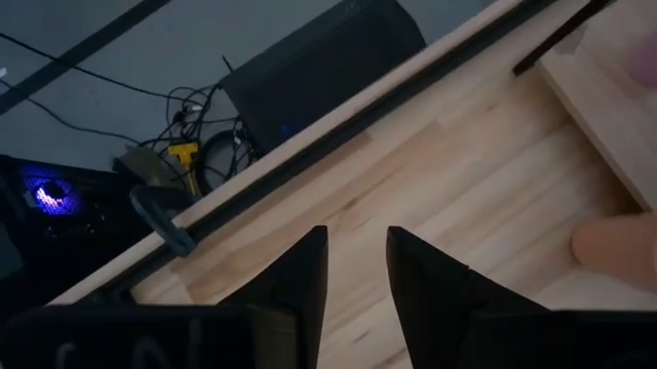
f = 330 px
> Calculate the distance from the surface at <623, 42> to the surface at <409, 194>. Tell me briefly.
It's about 11.2 inches.
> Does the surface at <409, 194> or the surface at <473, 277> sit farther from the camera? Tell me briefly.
the surface at <409, 194>
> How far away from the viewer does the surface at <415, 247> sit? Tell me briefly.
That's 3.4 inches.
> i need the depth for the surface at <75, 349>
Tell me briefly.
Roughly 1.4 inches.
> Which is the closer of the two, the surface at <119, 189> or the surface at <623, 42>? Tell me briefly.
It looks like the surface at <623, 42> is nearer.
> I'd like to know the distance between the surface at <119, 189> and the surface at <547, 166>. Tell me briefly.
42.9 inches or so.
